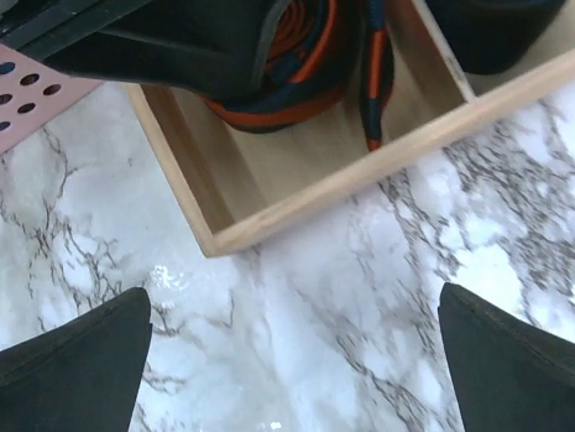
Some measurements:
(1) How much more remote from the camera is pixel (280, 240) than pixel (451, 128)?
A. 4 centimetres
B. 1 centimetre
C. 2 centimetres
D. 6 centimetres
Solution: D.
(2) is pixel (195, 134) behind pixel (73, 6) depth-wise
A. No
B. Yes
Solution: B.
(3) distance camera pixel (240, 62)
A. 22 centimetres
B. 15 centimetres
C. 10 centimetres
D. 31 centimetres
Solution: B.
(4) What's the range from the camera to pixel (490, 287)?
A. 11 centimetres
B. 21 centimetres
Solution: B.
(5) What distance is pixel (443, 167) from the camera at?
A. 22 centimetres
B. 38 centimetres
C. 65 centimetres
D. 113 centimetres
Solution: A.
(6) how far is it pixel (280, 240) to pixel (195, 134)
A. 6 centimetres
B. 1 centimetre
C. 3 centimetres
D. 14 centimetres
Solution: A.
